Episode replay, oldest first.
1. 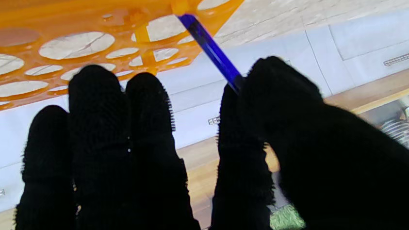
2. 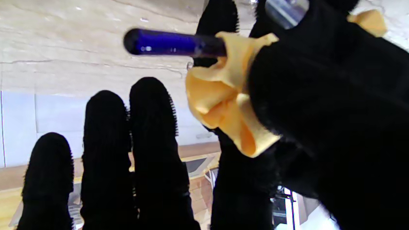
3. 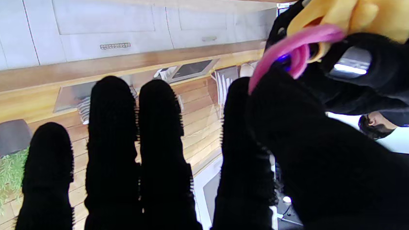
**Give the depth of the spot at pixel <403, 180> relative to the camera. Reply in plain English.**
5.8 cm.

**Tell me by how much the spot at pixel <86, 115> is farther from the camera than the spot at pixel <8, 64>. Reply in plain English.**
Estimated 10.4 cm.

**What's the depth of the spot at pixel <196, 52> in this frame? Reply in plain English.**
78.2 cm.

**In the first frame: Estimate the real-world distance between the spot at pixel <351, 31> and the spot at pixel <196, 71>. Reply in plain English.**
The distance is about 30.3 cm.

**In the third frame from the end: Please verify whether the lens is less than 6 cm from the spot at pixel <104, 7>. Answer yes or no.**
no

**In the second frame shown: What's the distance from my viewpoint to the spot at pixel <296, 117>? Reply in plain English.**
Around 7.6 cm.

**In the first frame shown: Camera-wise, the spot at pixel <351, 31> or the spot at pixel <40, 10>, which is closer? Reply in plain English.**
The spot at pixel <40, 10> is closest.

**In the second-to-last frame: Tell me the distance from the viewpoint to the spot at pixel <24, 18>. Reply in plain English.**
The spot at pixel <24, 18> sits about 15.6 cm away.

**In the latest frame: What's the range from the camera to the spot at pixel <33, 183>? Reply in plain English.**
Roughly 9.8 cm from the viewpoint.

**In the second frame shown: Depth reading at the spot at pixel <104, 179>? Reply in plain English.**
The spot at pixel <104, 179> sits about 9.8 cm away.

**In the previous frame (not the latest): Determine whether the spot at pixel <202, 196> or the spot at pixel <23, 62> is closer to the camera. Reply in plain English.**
The spot at pixel <23, 62> is in front.

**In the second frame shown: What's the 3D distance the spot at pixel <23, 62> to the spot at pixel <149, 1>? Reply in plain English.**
I get 16.4 cm.

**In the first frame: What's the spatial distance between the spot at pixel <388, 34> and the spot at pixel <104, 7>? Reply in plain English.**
Roughly 59.2 cm in a straight line.

